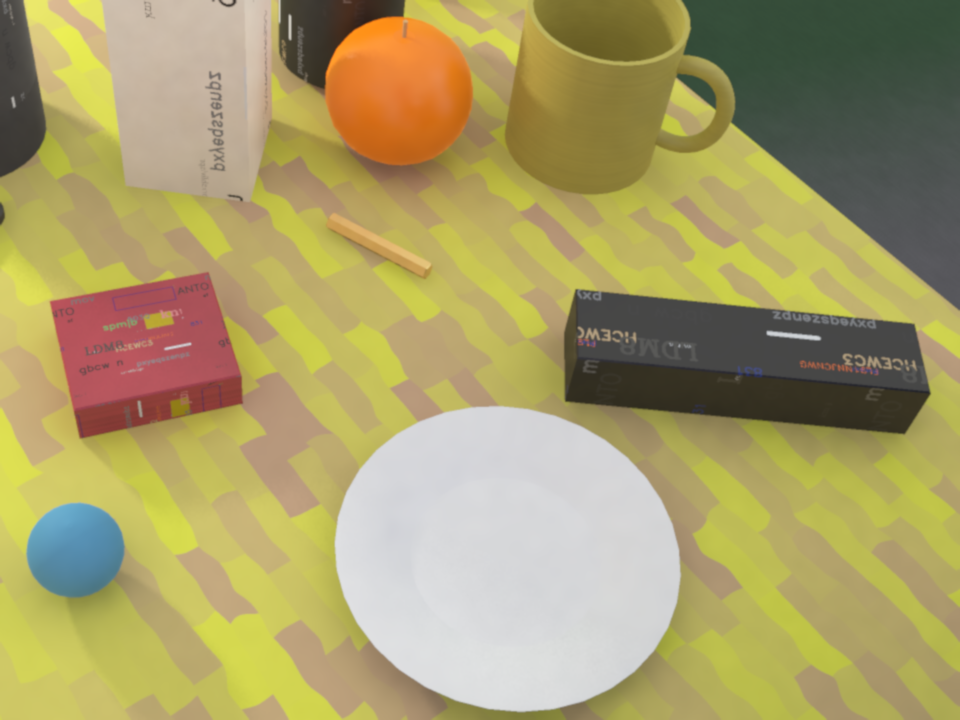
Which one's nearer, the mug seen at (600, 102) or the plate seen at (507, 558)? Answer: the plate
Verify: the spot at pixel (529, 602) has smaller depth from the camera than the spot at pixel (151, 119). True or false? Answer: true
please estimate depth for the box seen at (743, 362)
Roughly is fine. Answer: 641 millimeters
Of the two, the spot at pixel (823, 61) and the spot at pixel (619, 363), which one is farther back? Answer: the spot at pixel (823, 61)
Please report the distance between the lens and the spot at pixel (585, 88). Roughly is fine. Answer: 697 millimeters
Which one is less deep in the scene, the spot at pixel (54, 684) or the spot at pixel (694, 44)? Answer: the spot at pixel (54, 684)
